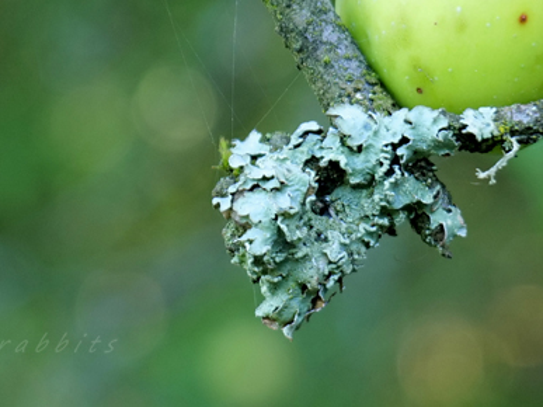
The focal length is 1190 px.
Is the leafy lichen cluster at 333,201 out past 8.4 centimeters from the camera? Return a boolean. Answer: true
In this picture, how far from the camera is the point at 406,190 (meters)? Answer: 0.176 meters
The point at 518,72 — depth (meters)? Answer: 0.186 meters
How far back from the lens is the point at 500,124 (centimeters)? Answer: 17.4 centimeters
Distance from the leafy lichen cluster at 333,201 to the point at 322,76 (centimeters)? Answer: 2.0 centimeters
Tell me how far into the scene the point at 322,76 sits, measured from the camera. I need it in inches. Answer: 7.3 inches
